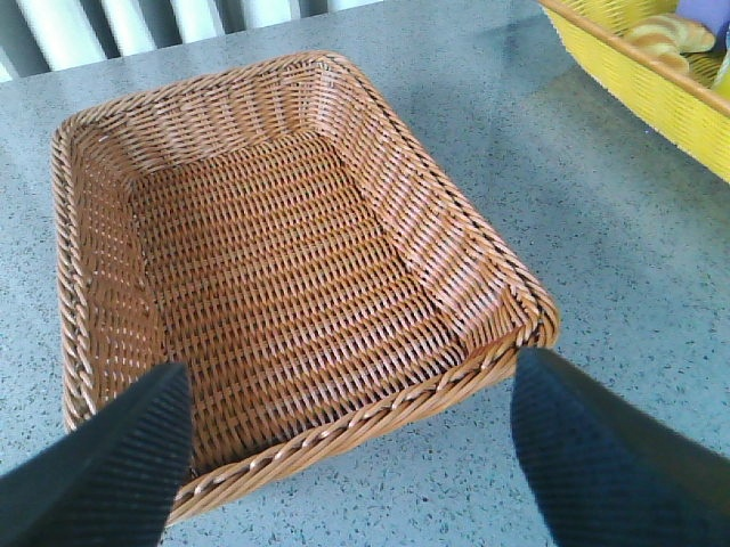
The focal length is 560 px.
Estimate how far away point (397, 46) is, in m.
0.625
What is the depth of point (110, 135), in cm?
44.8
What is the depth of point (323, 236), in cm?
40.8
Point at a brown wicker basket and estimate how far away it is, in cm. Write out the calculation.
Pixel: (503, 284)
Endpoints: (64, 345), (451, 180)
Apparent span = √((451 − 64)² + (345 − 180)²) = 421 px
Real span ≈ 24.1 cm
Distance from the camera = focal length × real span ÷ apparent span = 560 × 24.1 ÷ 421 = 32.1 cm
